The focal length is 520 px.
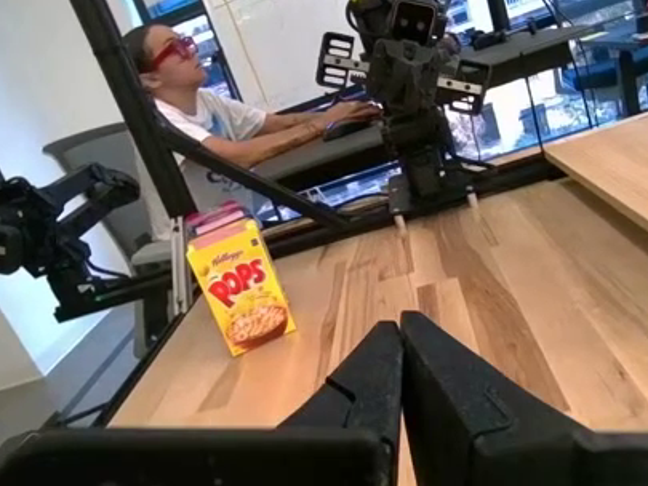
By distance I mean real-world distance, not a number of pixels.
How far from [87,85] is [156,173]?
2999 mm

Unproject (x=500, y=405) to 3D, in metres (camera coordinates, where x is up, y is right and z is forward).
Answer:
(-0.021, 0.023, 0.065)

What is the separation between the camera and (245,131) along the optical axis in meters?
1.650

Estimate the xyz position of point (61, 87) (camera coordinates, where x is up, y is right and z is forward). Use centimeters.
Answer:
(93.7, -157.0, 317.9)

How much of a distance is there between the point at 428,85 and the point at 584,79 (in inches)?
116.88

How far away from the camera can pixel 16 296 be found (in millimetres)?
2993

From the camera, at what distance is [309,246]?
0.792 meters

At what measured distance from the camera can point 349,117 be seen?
1298 millimetres

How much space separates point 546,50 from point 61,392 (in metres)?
2.792

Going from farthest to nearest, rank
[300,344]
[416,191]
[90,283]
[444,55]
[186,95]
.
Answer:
[186,95] → [90,283] → [416,191] → [444,55] → [300,344]

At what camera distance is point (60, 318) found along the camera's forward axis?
2.905 ft

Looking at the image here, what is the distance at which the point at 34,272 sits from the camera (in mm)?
842

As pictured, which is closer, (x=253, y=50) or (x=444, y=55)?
(x=444, y=55)

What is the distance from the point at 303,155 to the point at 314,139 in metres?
0.166

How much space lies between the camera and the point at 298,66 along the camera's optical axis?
3.119m

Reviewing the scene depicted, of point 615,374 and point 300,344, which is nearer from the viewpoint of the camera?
point 615,374

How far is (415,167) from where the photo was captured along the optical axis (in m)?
0.736

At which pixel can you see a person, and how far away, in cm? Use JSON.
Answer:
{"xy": [204, 107], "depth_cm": 154.2}
